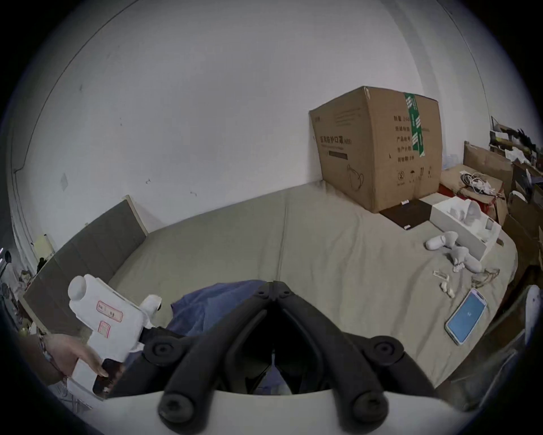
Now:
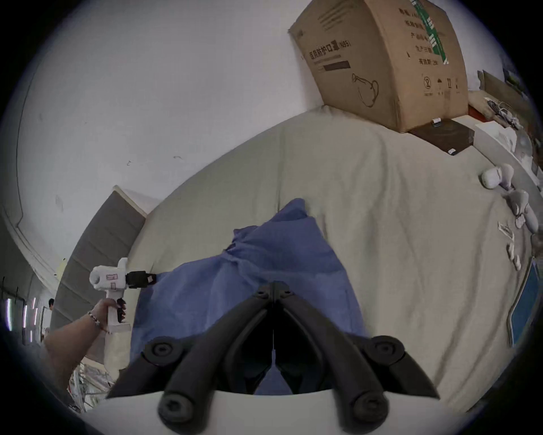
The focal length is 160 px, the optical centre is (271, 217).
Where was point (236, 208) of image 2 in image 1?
[248, 252]
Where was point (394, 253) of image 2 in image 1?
[350, 288]
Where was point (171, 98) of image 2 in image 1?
[203, 142]
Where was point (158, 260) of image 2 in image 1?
[167, 276]
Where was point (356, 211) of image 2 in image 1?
[331, 265]
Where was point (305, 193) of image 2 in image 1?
[300, 250]
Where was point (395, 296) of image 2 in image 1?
[349, 310]
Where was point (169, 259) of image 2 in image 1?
[182, 277]
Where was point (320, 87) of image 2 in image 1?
[322, 165]
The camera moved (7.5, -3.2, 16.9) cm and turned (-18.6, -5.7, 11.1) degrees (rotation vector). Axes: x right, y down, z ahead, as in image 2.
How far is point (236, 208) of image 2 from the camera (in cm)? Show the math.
Match in image 1: (248, 252)
Lens distortion: small
Corrected for the turn = (248, 252) rotated by (18.6, 5.7, -11.1) degrees = (266, 202)
Shift in x = 266 - 236 = 30 px
Pixels from centre = 266 - 271 = -5 px
Depth = (focal length * move right - pixels from centre * move ahead) / shift = (160 * 7.5 - (-5) * 16.9) / 30 = (1200 - (-84.5)) / 30 = 1284.5 / 30 = 42.8 cm
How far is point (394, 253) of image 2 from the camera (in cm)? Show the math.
Match in image 1: (350, 288)
Lens distortion: too large to triangulate
Depth: about 17.9 cm
